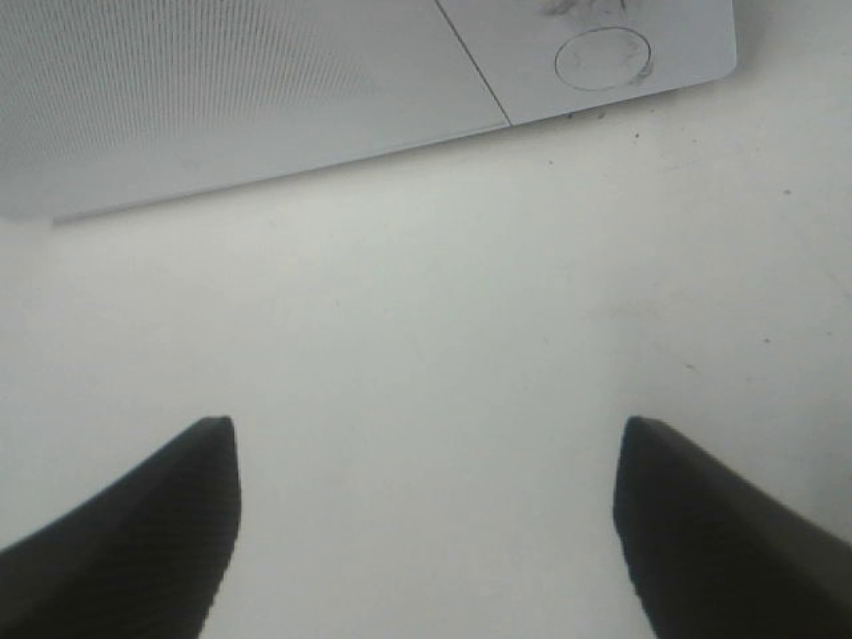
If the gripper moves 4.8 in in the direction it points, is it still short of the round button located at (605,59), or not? Yes.
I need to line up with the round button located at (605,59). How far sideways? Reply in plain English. Laterally, the round button located at (605,59) lies away from the gripper tips by 0.072 m to the right.
